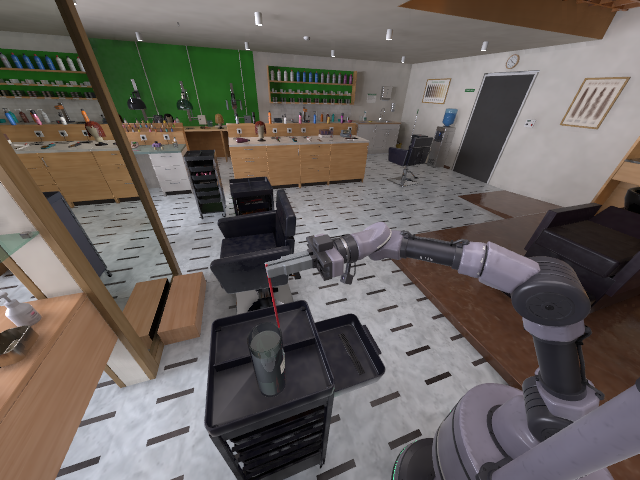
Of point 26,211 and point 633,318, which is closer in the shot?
point 26,211

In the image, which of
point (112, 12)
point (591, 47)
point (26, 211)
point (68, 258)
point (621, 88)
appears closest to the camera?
point (26, 211)

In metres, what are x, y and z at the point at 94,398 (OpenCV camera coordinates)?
(-1.395, 0.980, 1.408)

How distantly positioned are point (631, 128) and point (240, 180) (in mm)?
5266

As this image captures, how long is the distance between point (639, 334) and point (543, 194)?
3.26 metres

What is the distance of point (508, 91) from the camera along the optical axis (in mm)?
4479

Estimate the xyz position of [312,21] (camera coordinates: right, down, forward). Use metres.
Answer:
(-0.097, -2.815, 2.931)

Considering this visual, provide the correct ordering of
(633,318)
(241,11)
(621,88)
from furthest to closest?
(621,88) > (241,11) > (633,318)

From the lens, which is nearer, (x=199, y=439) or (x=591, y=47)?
(x=199, y=439)

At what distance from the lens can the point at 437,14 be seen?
2.51m

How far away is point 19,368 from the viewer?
0.77m

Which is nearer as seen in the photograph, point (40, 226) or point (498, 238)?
point (40, 226)

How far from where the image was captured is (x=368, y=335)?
3.178 feet

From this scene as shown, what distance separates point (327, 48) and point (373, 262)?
4.77m

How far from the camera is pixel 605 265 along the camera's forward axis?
171.1 centimetres

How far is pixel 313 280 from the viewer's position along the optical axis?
2.34m

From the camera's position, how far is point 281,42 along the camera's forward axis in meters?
4.30

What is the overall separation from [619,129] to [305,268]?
17.634 ft

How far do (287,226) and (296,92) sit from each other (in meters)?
6.05

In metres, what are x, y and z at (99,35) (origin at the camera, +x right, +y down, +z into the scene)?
(-4.139, -3.839, 4.271)

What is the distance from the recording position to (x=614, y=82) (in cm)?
322.6

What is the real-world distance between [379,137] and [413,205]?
388.1 centimetres

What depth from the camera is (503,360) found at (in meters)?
1.60
